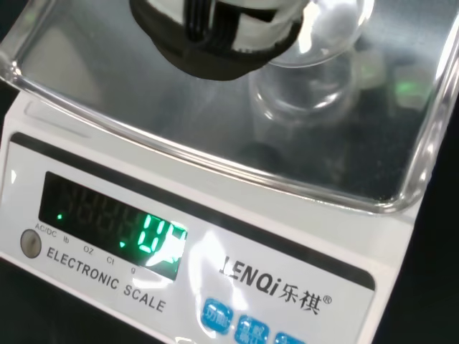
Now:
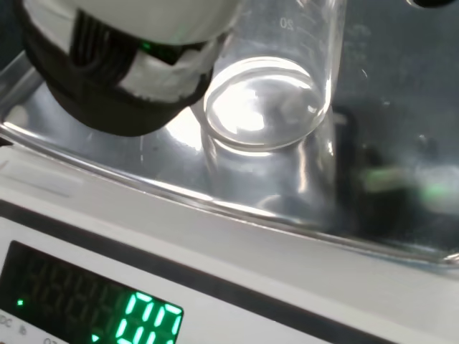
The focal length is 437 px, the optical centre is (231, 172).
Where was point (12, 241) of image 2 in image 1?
[47, 172]
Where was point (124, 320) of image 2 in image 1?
[143, 232]
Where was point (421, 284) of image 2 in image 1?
[363, 217]
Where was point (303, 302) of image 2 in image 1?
[276, 227]
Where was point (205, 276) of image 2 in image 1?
[202, 205]
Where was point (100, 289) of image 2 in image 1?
[122, 208]
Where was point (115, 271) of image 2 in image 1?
[132, 197]
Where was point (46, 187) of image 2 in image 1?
[67, 126]
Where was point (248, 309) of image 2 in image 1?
[235, 230]
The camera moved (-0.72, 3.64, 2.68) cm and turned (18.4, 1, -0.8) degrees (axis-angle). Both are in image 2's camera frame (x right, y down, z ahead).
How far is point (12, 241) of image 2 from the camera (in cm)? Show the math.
In image 1: (47, 172)
Lens distortion: small
With the camera's turn undone = (47, 172) rotated by (-18.4, -1, 0.8) degrees = (27, 315)
Shift in y = 315 − 241 = 74 px
Pixels from centre = 315 − 172 = 143 px
Depth = (focal length × move down − pixels from centre × move ahead) ÷ shift = (437 × 3.64 − 143 × 2.68) ÷ 74 = (1590.68 − 383.24) ÷ 74 = 1207.44 ÷ 74 = 16.3 cm
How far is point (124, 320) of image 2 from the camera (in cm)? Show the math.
In image 1: (143, 232)
Lens distortion: small
With the camera's turn undone = (143, 232) rotated by (-18.4, -1, 0.8) degrees = (123, 386)
Shift in y = 386 − 320 = 66 px
Pixels from centre = 386 − 172 = 214 px
Depth = (focal length × move down − pixels from centre × move ahead) ÷ shift = (437 × 3.64 − 214 × 2.68) ÷ 66 = (1590.68 − 573.52) ÷ 66 = 1017.16 ÷ 66 = 15.4 cm
